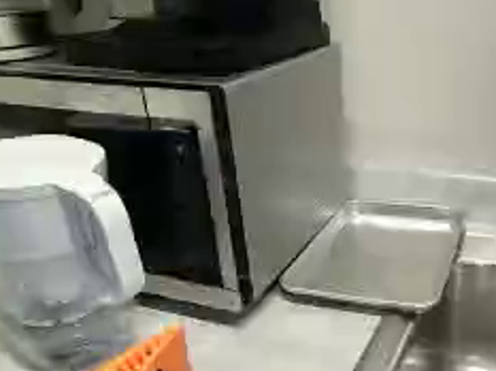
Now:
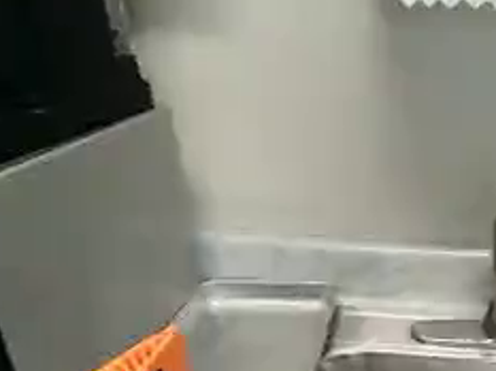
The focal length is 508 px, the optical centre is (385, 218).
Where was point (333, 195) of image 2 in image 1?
[467, 130]
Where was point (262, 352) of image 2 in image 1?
[401, 256]
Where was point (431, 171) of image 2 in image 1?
out of view
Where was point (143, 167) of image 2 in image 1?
[321, 92]
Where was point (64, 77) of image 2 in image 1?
[280, 11]
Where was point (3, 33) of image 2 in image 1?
out of view
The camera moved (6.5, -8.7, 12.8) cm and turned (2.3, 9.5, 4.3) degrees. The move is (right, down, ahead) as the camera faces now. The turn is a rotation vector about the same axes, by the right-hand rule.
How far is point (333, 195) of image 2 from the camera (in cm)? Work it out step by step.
In image 1: (467, 130)
Lens distortion: small
Corrected for the turn = (467, 130) rotated by (-2.3, -9.5, -4.3) degrees = (376, 149)
Disparity in y = 149 - 195 = -46 px
Pixels from centre = 149 - 218 = -69 px
Depth = (focal length × move down - pixels from centre × move ahead) / disparity = (508 × (-8.7) - (-69) × 12.8) / (-46) = (-4419.6 - (-883.2)) / (-46) = -3536.4 / (-46) = 76.9 cm
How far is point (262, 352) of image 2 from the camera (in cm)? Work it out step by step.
In image 1: (401, 256)
Lens distortion: small
Corrected for the turn = (401, 256) rotated by (-2.3, -9.5, -4.3) degrees = (320, 279)
Disparity in y = 279 - 352 = -73 px
Pixels from centre = 279 - 218 = 61 px
Depth = (focal length × move down - pixels from centre × move ahead) / disparity = (508 × (-8.7) - 61 × 12.8) / (-73) = (-4419.6 - 780.8) / (-73) = -5200.4 / (-73) = 71.2 cm
